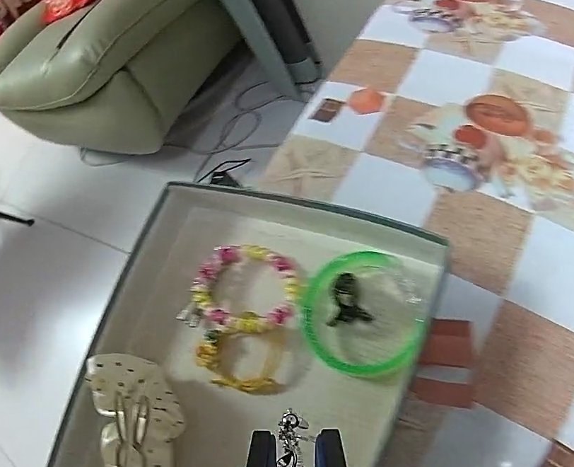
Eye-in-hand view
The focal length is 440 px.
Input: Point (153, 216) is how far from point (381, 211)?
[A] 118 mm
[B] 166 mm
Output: B
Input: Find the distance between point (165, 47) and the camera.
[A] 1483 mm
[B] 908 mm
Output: B
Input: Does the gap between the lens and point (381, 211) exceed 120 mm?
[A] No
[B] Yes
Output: B
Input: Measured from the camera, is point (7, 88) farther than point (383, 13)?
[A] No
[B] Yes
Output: B
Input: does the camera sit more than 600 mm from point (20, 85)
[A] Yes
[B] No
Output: A
